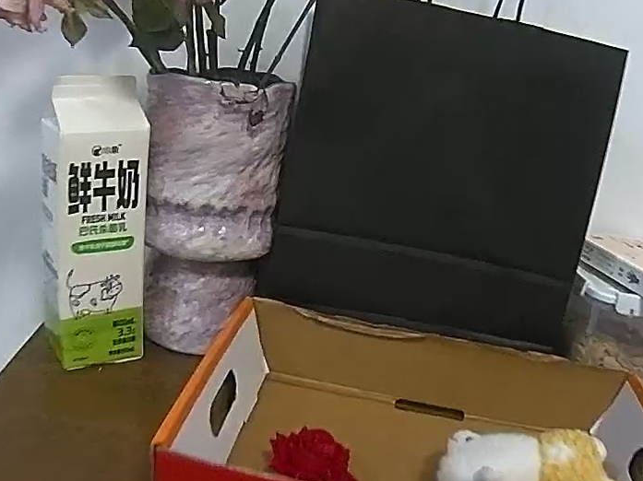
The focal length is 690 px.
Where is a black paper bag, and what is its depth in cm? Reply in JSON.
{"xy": [448, 141], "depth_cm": 52.6}
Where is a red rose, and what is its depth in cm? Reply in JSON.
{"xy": [315, 457], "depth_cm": 43.5}
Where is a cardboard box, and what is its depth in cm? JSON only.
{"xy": [392, 394], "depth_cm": 57.3}
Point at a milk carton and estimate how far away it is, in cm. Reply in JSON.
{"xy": [95, 133], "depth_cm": 46.9}
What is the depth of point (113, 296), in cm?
53.3
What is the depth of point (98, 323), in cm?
53.4
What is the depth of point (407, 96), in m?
0.514
